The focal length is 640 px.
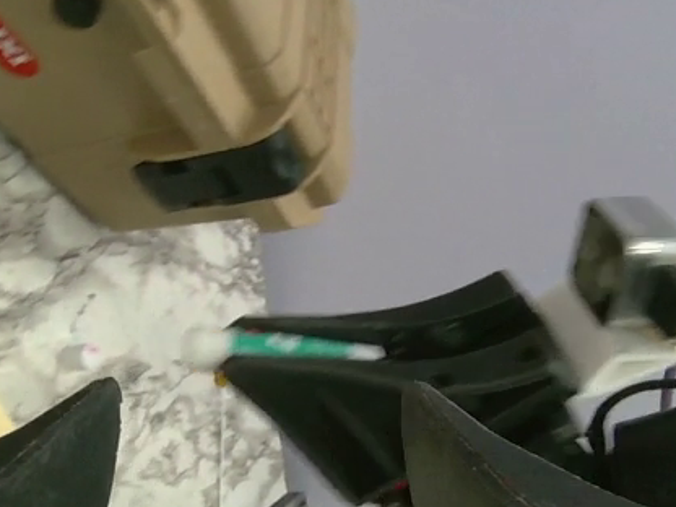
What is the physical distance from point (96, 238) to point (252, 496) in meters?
0.386

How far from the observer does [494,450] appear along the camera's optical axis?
0.100 meters

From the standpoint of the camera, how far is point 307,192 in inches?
18.40

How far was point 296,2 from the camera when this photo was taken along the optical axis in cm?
41.5

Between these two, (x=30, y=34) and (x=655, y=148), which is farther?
(x=655, y=148)

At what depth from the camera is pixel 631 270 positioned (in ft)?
0.794

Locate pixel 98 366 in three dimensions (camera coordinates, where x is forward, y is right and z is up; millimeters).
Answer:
(503, -197, -92)

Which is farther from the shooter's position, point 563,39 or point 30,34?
point 563,39

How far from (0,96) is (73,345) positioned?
7.46 inches

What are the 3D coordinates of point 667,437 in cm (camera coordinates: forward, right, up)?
(26.7, 13.6, -7.7)

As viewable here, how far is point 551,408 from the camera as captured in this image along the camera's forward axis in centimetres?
23.4

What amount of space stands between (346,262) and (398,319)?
606 mm

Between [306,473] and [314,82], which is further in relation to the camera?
[306,473]

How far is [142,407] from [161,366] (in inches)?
2.01

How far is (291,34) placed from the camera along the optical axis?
39.7cm

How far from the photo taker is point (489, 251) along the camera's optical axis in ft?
2.700

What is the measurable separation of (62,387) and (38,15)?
26.1 cm

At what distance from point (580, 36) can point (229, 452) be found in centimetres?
64.5

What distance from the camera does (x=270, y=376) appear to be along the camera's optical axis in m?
0.236

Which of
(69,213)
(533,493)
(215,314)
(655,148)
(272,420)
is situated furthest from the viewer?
(655,148)

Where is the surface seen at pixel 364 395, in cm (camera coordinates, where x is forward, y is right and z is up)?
(23.9, 1.0, -5.4)

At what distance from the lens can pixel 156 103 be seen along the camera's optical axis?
1.276 ft

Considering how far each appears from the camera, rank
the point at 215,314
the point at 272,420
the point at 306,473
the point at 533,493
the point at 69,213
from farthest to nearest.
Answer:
the point at 306,473
the point at 215,314
the point at 69,213
the point at 272,420
the point at 533,493
